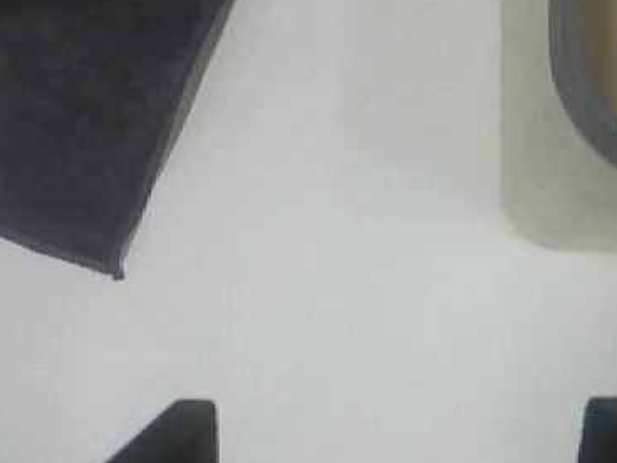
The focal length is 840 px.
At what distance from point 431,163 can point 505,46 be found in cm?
7.3

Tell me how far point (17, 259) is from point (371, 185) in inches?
7.27

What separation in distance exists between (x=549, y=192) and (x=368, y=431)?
159 mm

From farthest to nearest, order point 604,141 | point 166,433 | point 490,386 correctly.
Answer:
point 490,386
point 604,141
point 166,433

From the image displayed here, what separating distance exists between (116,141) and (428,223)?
17.1cm

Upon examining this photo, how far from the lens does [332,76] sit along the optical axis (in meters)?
0.46

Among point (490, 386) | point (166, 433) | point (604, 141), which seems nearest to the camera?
point (166, 433)

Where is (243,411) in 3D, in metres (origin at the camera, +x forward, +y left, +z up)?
(0.424, 0.032, -0.090)

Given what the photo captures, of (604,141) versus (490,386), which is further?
(490,386)

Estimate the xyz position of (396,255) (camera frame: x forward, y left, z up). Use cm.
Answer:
(43.8, -4.6, -1.3)

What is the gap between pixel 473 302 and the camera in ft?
1.41

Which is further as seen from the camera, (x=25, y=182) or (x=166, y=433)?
(x=25, y=182)

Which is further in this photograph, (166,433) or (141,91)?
(141,91)

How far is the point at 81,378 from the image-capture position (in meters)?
0.43

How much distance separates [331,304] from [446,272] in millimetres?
63

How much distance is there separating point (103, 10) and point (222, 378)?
0.21 meters

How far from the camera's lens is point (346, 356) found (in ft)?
1.40

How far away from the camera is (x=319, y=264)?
43.9cm

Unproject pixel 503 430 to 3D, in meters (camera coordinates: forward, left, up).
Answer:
(0.414, -0.098, -0.100)

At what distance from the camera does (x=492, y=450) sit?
0.41 m

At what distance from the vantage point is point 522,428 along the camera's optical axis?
41.3 cm

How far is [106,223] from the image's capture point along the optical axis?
450mm

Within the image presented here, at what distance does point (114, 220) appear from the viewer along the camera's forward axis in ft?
1.48
